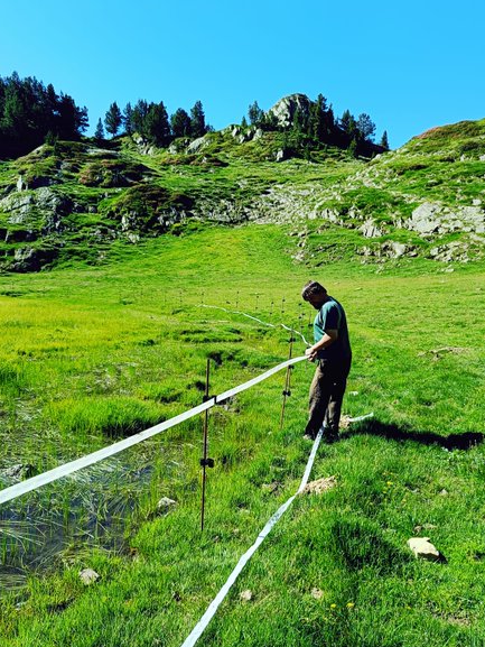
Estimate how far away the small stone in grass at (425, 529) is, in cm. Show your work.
Edges: (414, 526), (435, 529)
True size: about 29.9 cm
Size in the image = sqrt((435 - 414)^2 + (529 - 526)^2) = 21 px
Focal length: about 410 px
Depth = focal length * true size / size in the image = 410 * 29.9 / 21 = 583.8 cm
